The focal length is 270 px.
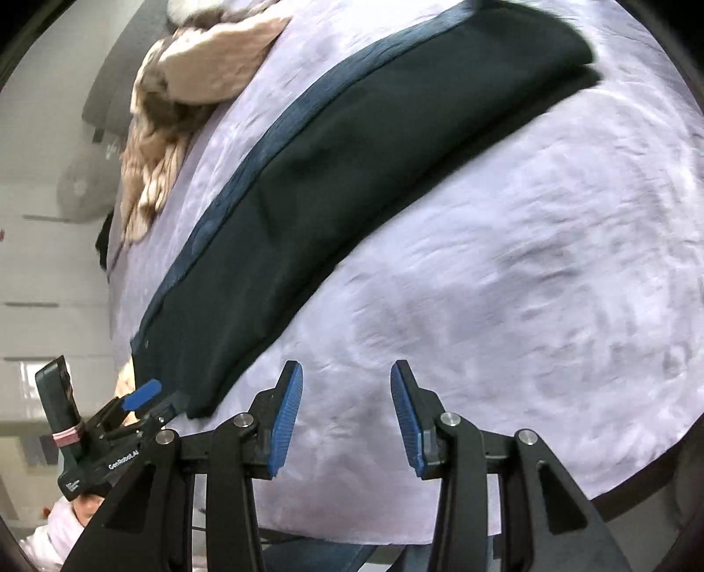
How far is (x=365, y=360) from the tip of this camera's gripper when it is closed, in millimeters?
45

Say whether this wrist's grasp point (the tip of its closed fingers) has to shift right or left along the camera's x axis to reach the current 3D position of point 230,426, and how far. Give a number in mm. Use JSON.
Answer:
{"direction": "left", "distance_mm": 37}

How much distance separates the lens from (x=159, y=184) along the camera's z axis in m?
0.44

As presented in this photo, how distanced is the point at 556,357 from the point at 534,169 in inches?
3.85

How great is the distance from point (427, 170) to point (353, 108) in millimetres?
77

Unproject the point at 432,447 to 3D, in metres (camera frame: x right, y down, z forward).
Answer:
(0.025, 0.042, 0.067)

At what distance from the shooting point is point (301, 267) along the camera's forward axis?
19.7cm

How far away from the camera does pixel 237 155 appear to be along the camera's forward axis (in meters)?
0.27

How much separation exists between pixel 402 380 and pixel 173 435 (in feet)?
0.28

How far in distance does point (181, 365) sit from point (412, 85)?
417mm

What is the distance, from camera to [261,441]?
0.07m

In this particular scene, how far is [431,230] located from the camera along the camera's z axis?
0.15 meters

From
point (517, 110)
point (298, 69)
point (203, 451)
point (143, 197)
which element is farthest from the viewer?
point (143, 197)

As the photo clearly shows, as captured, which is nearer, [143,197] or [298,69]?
[298,69]

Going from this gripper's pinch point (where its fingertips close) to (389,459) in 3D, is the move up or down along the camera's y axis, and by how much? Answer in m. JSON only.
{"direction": "down", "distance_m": 0.072}

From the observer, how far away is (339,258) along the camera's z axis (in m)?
0.19

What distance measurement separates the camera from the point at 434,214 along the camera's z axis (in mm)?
144

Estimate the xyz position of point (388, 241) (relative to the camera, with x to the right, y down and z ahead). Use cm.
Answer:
(2.5, -3.7, 16.4)

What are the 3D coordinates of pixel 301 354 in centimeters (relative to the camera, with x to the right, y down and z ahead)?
(-3.6, 4.3, 21.3)

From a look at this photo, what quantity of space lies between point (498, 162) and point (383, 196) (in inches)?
2.92

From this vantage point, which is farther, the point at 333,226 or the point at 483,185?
the point at 333,226

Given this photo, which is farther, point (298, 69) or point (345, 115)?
point (298, 69)

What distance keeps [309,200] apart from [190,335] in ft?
0.80

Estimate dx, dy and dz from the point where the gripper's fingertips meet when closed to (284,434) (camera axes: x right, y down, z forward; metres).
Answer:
(-0.022, 0.008, -0.047)

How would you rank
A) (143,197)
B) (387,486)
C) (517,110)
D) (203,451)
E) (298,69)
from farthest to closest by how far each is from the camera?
(143,197) → (298,69) → (387,486) → (517,110) → (203,451)

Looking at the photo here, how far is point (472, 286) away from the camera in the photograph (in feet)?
0.43

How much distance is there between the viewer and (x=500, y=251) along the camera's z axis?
120 millimetres
